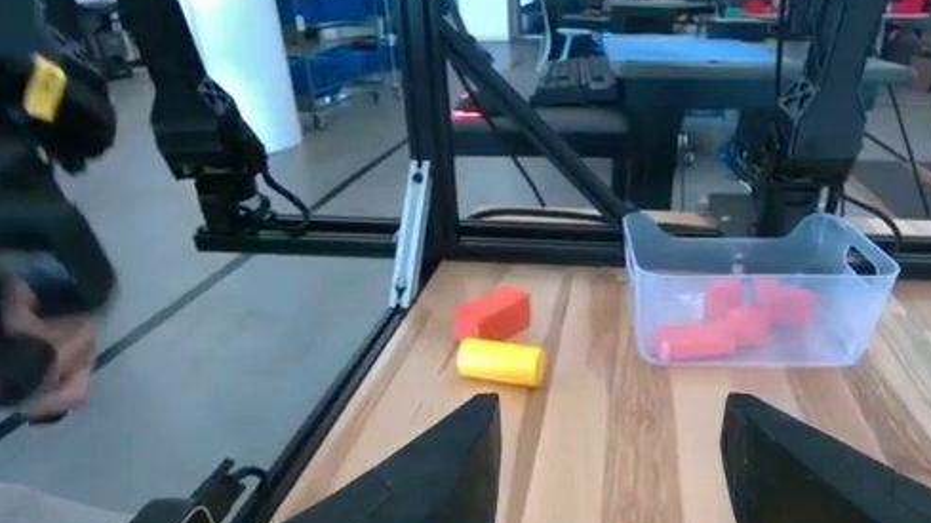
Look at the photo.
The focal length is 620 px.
Query: Checking alignment with the red block @ (490, 320): does the arm go left or right?
Result: Left.
Query: Can you tell how far the red block @ (490, 320) is from the camera, in cm?
Result: 49.6 cm.
